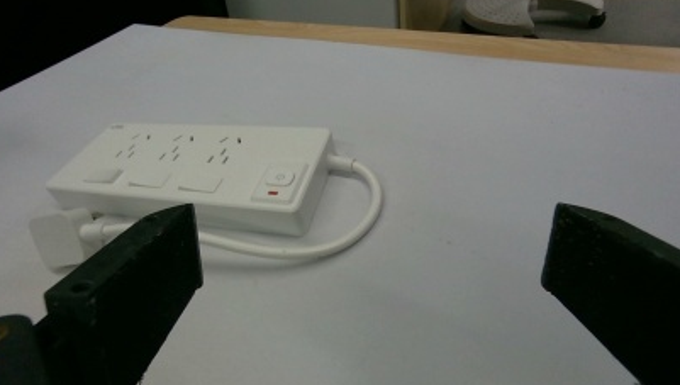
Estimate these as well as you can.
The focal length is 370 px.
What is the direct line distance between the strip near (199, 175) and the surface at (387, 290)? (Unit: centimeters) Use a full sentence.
The 3D distance between the strip near (199, 175) and the surface at (387, 290) comes to 15.4 cm.
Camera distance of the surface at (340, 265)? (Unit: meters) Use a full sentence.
The depth of the surface at (340, 265) is 0.220 m.
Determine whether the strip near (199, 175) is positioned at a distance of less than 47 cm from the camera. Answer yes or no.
yes
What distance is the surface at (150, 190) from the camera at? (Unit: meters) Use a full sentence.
From the viewpoint of this photo, the surface at (150, 190) is 0.257 m away.
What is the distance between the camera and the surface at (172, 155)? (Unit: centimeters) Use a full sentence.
In camera coordinates, the surface at (172, 155) has a depth of 28.5 cm.
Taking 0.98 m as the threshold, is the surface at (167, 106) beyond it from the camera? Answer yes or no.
no
